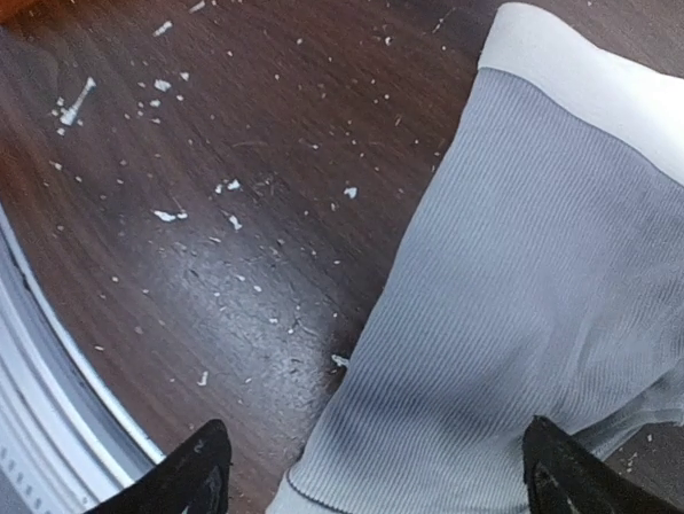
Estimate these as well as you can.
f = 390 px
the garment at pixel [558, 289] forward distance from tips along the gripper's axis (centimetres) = 5.0
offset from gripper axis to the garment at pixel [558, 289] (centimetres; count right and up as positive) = 6.7, 1.7
